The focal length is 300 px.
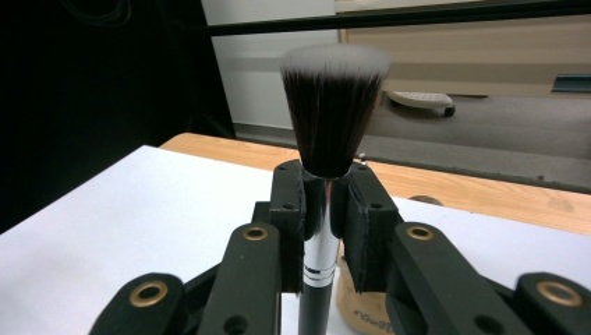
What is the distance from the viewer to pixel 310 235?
3.83 inches

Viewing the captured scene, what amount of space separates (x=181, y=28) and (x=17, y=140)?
78.5 centimetres

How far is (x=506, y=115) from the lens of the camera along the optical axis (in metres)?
1.691

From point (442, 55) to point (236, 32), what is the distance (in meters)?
0.846

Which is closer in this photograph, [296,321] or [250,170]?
[296,321]

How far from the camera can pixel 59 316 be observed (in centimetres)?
31.8

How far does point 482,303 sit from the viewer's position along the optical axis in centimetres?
4.9

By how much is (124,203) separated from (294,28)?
2.919 feet

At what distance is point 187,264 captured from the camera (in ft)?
1.148

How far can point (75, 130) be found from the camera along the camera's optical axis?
1.187 meters

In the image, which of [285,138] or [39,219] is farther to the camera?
[285,138]

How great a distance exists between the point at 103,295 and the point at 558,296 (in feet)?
1.305

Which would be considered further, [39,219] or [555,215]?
[39,219]

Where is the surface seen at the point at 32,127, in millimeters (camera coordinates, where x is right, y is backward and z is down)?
(-927, -1063, -139)

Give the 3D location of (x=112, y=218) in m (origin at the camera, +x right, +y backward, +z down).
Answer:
(-0.270, -0.445, 0.076)

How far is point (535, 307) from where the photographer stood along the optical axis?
0.172 feet

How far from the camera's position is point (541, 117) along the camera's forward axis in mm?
1613

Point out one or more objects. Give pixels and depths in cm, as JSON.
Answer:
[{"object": "makeup brush", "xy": [333, 112], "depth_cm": 7.7}]
